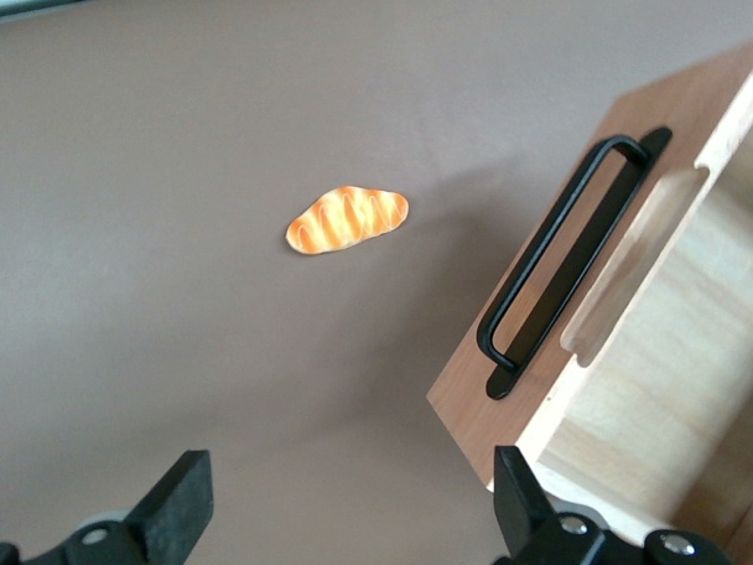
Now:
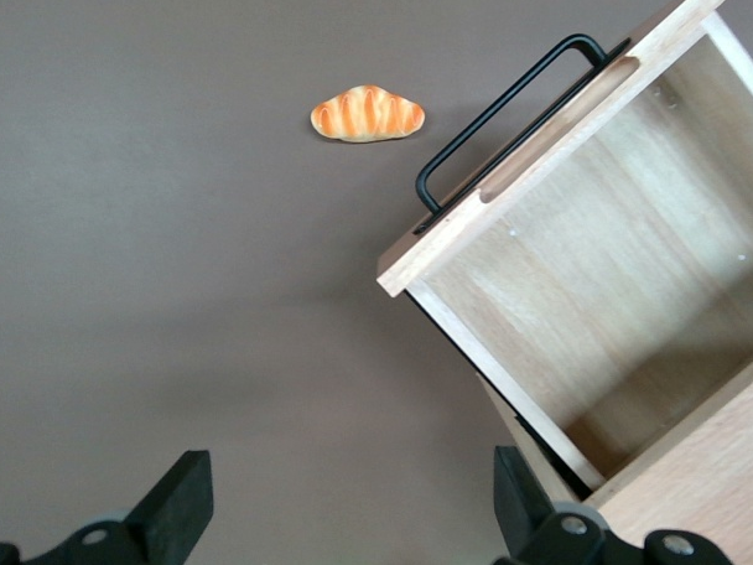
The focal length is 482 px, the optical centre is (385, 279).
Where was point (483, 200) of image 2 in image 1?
[580, 362]
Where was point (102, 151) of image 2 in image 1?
[53, 336]
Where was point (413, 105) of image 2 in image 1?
[394, 197]
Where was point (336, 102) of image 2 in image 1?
[312, 216]
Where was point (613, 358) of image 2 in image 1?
[700, 434]
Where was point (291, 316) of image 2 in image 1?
[319, 450]
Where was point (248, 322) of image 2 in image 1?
[273, 472]
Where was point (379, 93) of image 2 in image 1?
[356, 194]
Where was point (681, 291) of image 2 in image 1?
[748, 347]
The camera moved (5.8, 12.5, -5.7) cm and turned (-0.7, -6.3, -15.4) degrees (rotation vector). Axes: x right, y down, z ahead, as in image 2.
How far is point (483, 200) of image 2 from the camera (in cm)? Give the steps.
Same point in image 1: (580, 362)
Lens distortion: small
Without the rotation = (580, 362) rotated by (0.7, 6.3, 15.4) degrees = (613, 418)
Disparity in y = 418 - 200 = 218 px
Pixels from centre = 418 - 279 = 139 px
Depth = (focal length * move down - pixels from centre * move ahead) / disparity = (482 * 12.5 - 139 * (-5.7)) / 218 = (6025 - (-792.3)) / 218 = 6817.3 / 218 = 31.3 cm
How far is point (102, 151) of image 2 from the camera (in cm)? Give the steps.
Same point in image 1: (53, 336)
Lens distortion: small
Without the rotation = (53, 336) rotated by (0.7, 6.3, 15.4) degrees = (123, 249)
Disparity in y = 249 - 151 = 98 px
Pixels from centre = 249 - 279 = -30 px
Depth = (focal length * move down - pixels from centre * move ahead) / disparity = (482 * 12.5 - (-30) * (-5.7)) / 98 = (6025 - 171) / 98 = 5854 / 98 = 59.7 cm
